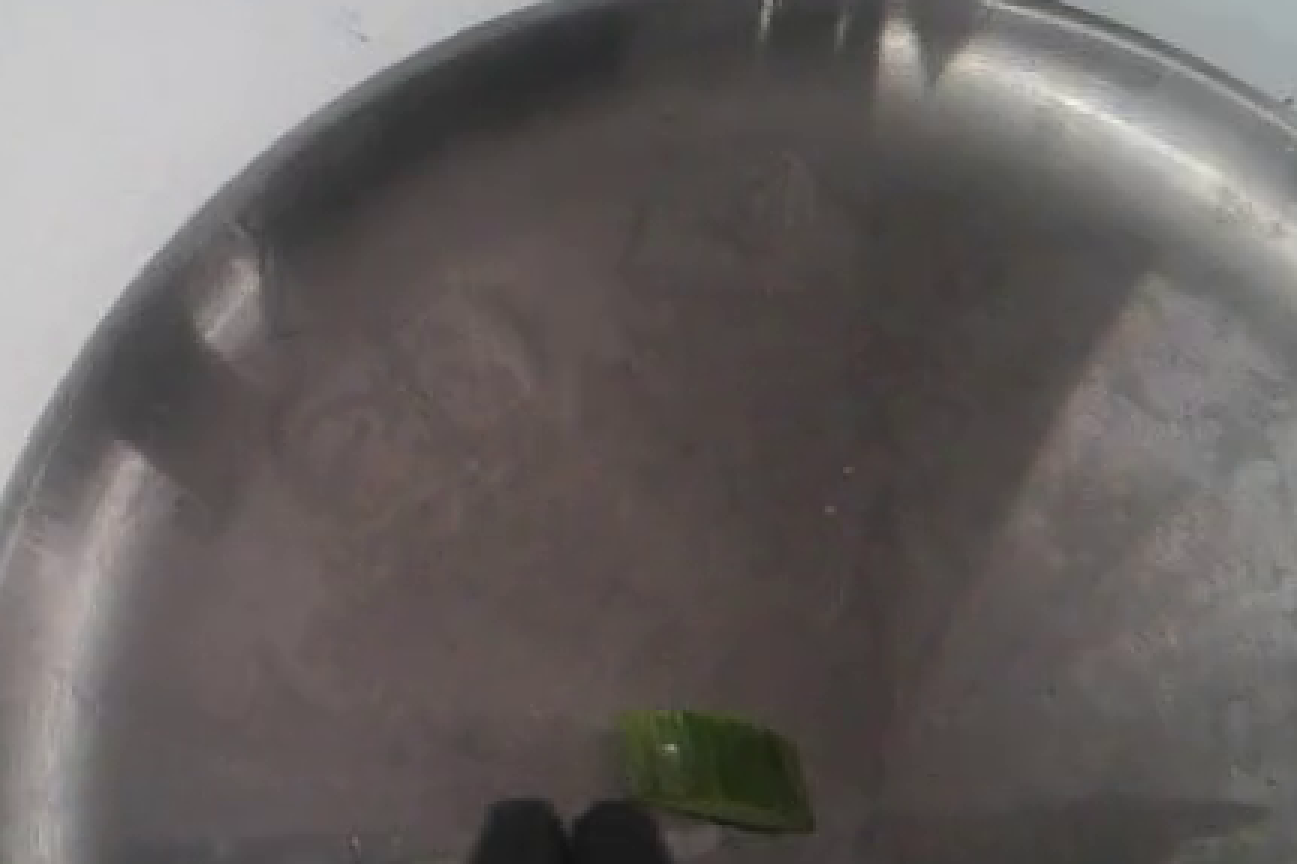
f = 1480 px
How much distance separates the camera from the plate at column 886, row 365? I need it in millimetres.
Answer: about 243 millimetres
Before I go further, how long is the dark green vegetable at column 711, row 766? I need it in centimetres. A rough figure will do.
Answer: about 3 centimetres
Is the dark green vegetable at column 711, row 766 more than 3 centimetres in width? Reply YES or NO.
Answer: NO
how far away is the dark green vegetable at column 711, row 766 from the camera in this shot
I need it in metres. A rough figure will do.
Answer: about 0.20 metres
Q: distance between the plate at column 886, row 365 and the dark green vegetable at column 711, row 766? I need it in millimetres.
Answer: about 78 millimetres
